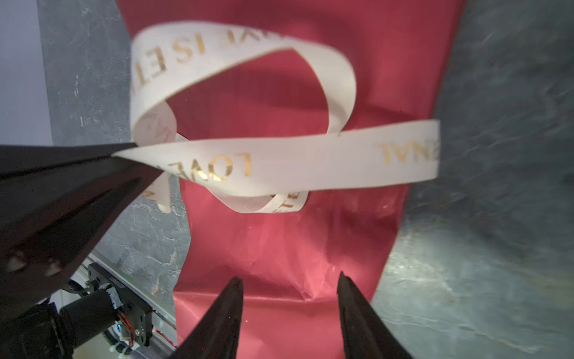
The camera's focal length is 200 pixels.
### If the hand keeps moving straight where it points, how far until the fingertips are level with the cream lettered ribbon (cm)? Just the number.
0.9

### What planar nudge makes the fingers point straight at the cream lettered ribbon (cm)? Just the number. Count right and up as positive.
-1.1, +5.1

